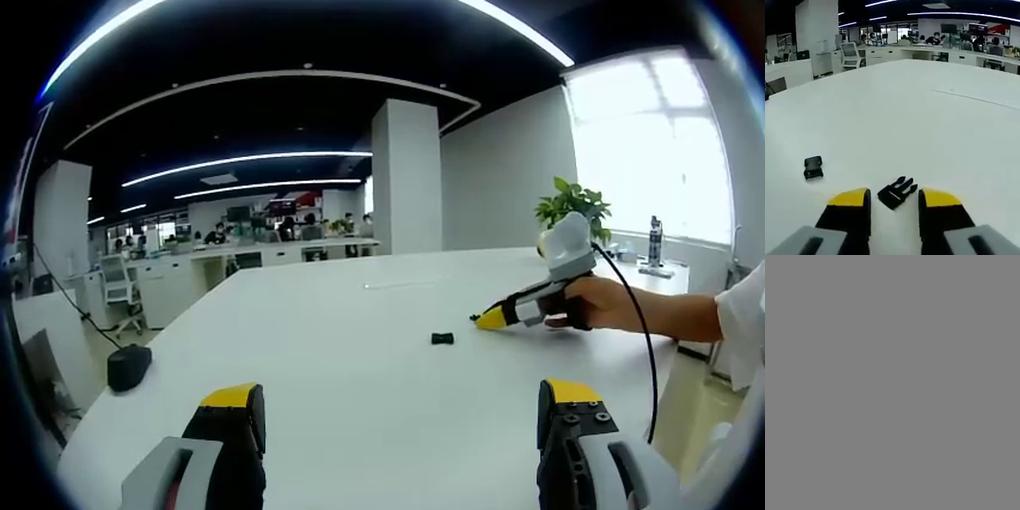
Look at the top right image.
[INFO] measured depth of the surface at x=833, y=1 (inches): 146.5
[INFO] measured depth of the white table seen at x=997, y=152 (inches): 6.7
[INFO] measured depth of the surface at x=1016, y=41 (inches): 134.3
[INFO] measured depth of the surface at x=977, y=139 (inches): 7.7
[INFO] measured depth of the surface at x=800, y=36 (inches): 153.7
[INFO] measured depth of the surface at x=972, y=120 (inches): 9.5
